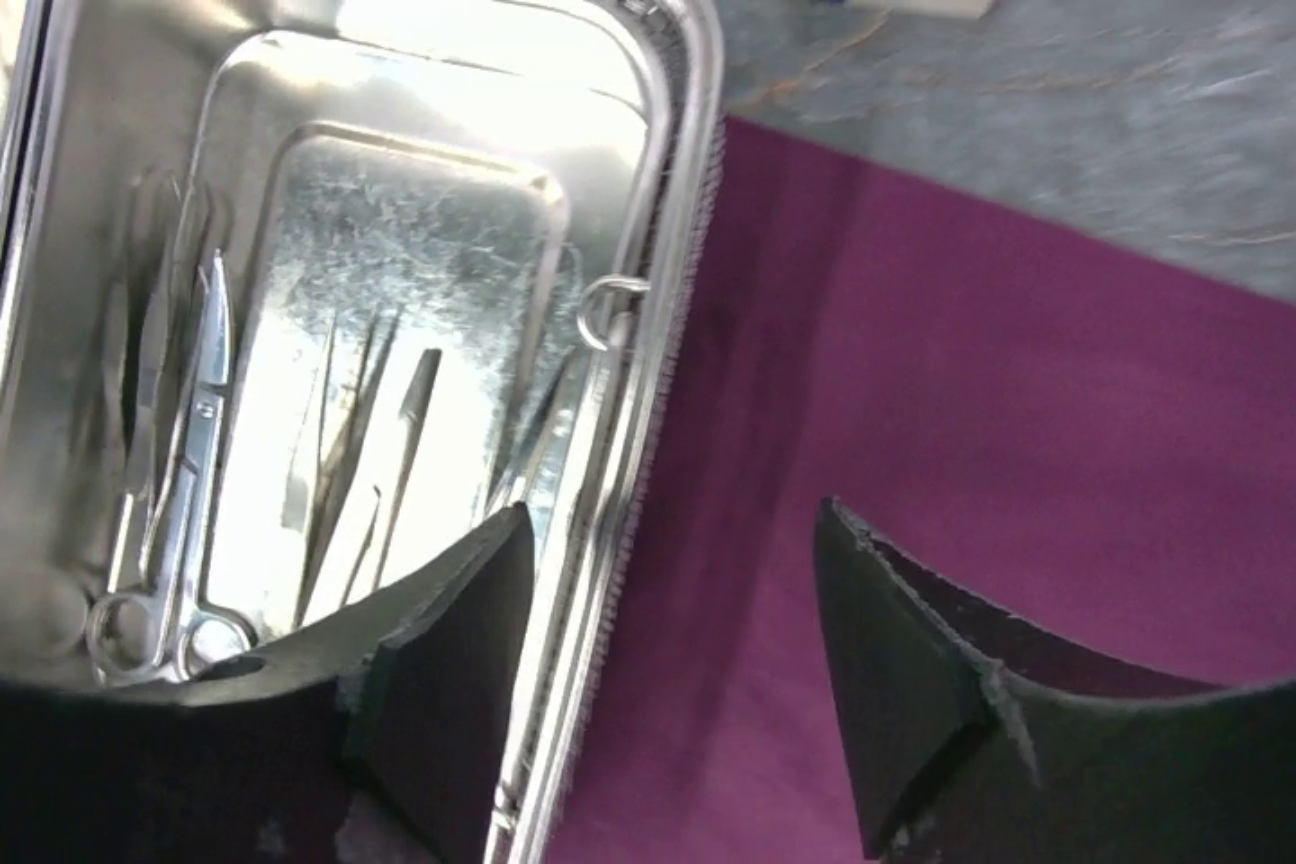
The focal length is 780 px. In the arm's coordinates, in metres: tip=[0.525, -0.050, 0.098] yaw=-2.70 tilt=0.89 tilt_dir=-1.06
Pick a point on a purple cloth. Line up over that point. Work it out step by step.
Purple cloth: pixel (1147, 449)
Going straight down, the gripper lands at: (698, 489)
Error right in the picture ≈ 0.126 m
Error up in the picture ≈ 0.012 m
Picture right, in the arm's axes = (cos(yaw), sin(yaw)) = (cos(-2.70), sin(-2.70)) = (-0.904, -0.427)
Picture up, in the arm's axes = (-sin(yaw), cos(yaw)) = (0.427, -0.904)
Move = error right × picture right + error up × picture up = 0.126 × (-0.904, -0.427) + 0.012 × (0.427, -0.904) = (-0.109, -0.065) m
New position = tip + move = (0.525, -0.050) + (-0.109, -0.065) = (0.416, -0.115) m
Length of the move = √((-0.109)² + (-0.065)²) = 0.127 m
Lined up before the move (within 0.02 m)? 0.127 ≥ 0.02, so no
